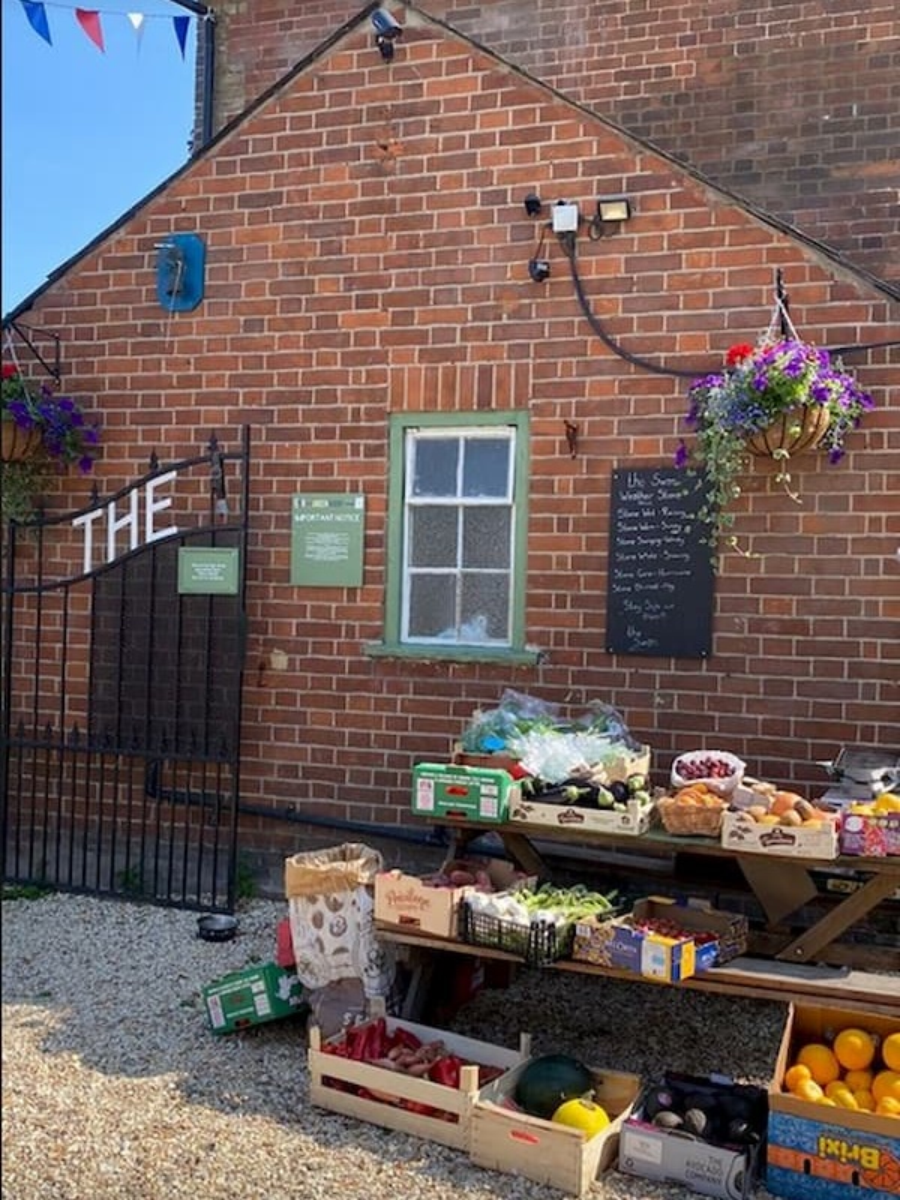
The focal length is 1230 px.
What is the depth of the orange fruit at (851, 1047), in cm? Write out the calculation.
Opposite edges: (832, 1049), (876, 1049)
Actual size ≈ 15.2 cm
Size in the image = 876 - 832 = 44 px
Depth = focal length × actual size / size in the image = 1230 × 15.2 / 44 = 424.9 cm
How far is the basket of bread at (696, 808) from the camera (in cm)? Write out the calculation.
Opposite edges: (655, 807), (727, 807)
Actual size ≈ 29.0 cm
Size in the image = 727 - 655 = 72 px
Depth = focal length × actual size / size in the image = 1230 × 29.0 / 72 = 495.4 cm
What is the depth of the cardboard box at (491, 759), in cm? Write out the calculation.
Opposite edges: (453, 751), (521, 769)
Actual size ≈ 32.0 cm
Size in the image = √((521 - 453)² + (769 - 751)²) = 70 px
Depth = focal length × actual size / size in the image = 1230 × 32.0 / 70 = 562.3 cm
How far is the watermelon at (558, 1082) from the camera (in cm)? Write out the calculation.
Opposite edges: (514, 1086), (594, 1086)
Actual size ≈ 28.3 cm
Size in the image = 594 - 514 = 80 px
Depth = focal length × actual size / size in the image = 1230 × 28.3 / 80 = 435.1 cm
